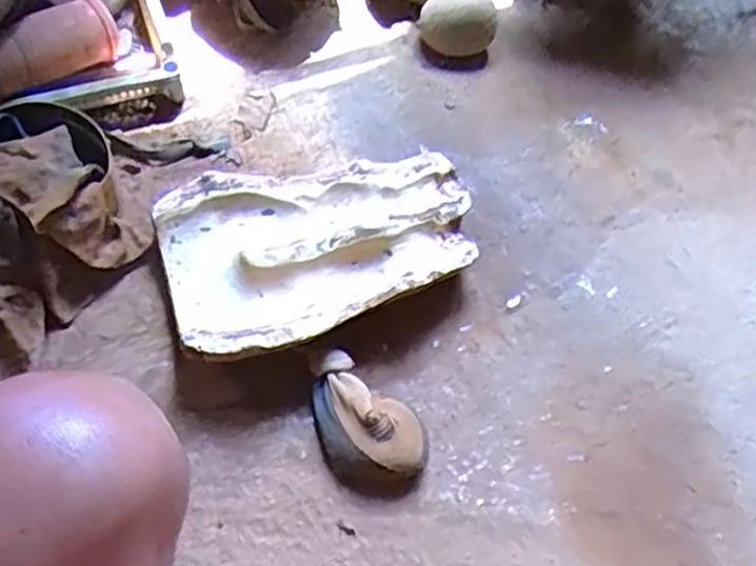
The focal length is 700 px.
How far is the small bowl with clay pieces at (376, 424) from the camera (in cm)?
73.4
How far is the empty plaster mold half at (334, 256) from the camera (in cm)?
80.4
